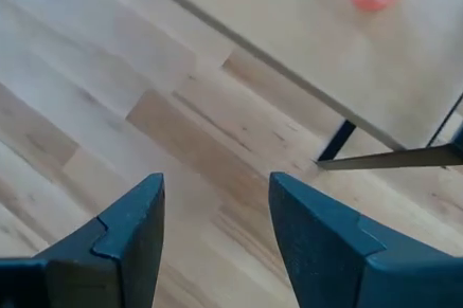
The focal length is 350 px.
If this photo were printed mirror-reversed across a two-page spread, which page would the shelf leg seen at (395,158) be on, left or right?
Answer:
Left
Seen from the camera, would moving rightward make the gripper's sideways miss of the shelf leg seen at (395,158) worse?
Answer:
No
